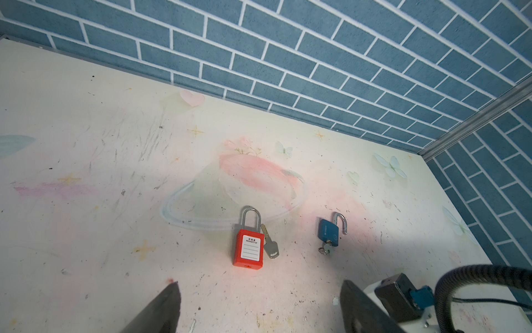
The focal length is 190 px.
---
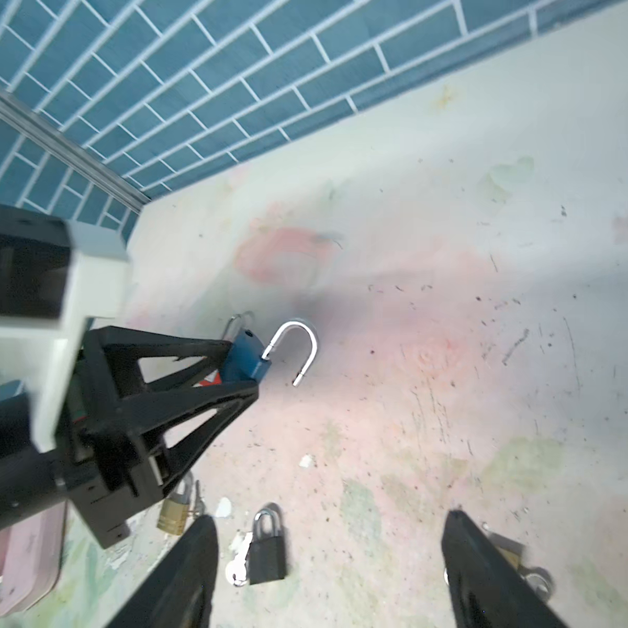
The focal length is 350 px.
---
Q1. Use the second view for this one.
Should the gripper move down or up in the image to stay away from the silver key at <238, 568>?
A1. up

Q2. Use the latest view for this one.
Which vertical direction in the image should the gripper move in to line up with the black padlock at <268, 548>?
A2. down

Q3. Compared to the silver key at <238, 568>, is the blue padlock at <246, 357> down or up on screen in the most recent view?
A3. up

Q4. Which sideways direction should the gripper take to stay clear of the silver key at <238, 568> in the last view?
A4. right

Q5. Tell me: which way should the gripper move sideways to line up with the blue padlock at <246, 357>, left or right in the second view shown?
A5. left

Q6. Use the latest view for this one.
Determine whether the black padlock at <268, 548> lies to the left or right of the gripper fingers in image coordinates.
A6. left

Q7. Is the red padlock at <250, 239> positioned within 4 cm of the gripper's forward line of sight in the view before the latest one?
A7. no

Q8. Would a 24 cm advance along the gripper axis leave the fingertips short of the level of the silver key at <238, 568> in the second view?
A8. no

